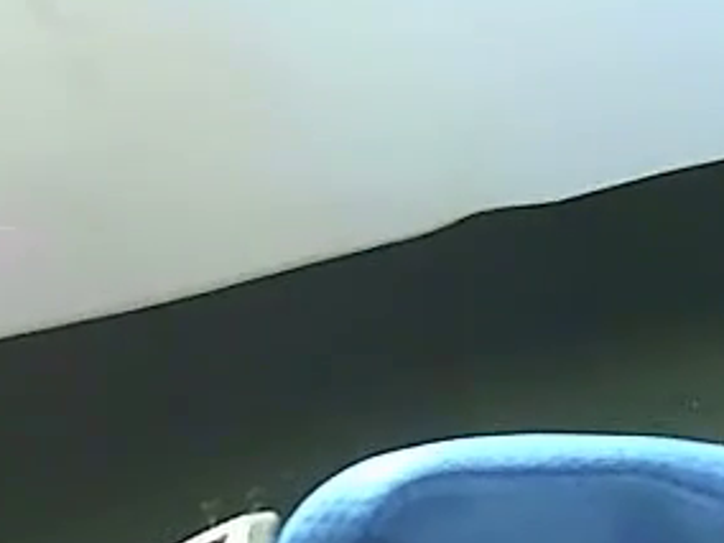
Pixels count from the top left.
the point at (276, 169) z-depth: 59.1 centimeters
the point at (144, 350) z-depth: 64.3 centimeters
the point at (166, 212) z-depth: 61.2 centimeters
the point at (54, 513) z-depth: 57.6 centimeters
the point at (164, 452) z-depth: 58.3 centimeters
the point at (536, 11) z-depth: 52.5 centimeters
